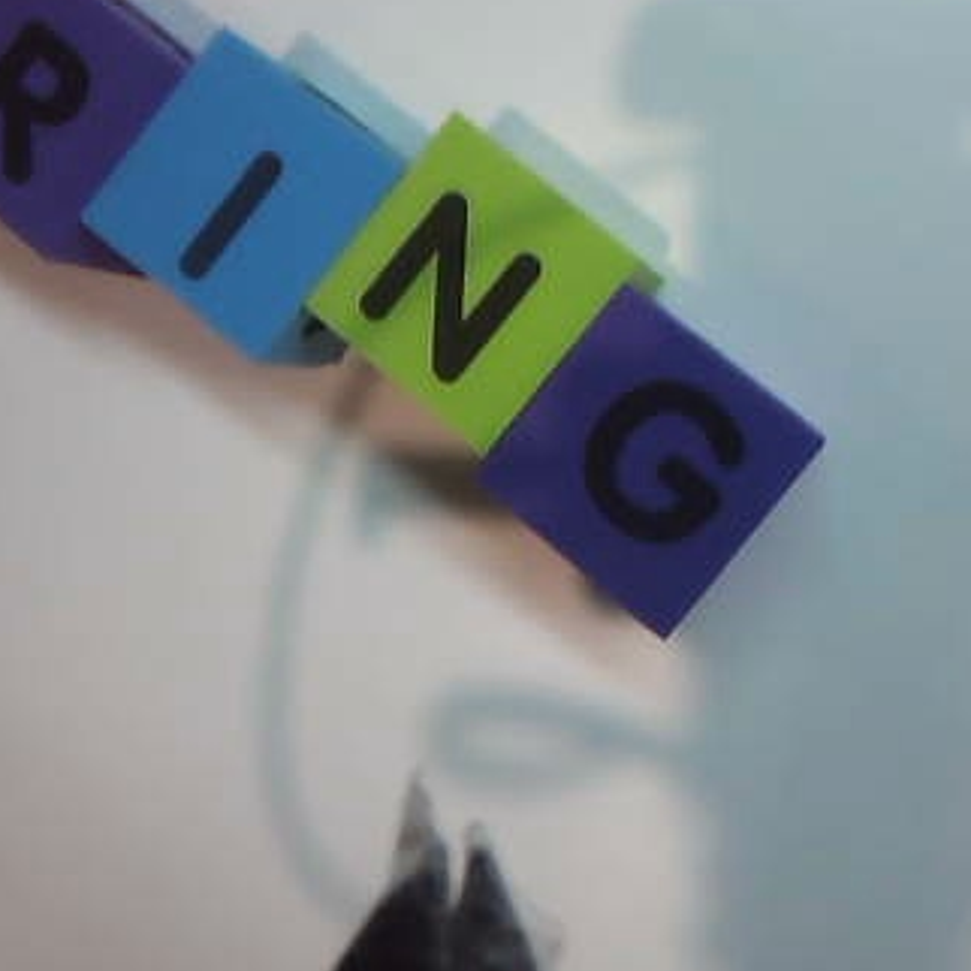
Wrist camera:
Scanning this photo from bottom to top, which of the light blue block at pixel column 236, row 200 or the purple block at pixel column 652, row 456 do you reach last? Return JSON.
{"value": "the light blue block"}
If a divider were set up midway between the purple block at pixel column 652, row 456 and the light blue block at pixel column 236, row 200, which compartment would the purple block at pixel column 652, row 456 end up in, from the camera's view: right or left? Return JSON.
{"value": "right"}
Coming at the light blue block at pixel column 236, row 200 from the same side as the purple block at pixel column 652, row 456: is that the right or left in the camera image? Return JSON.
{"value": "right"}
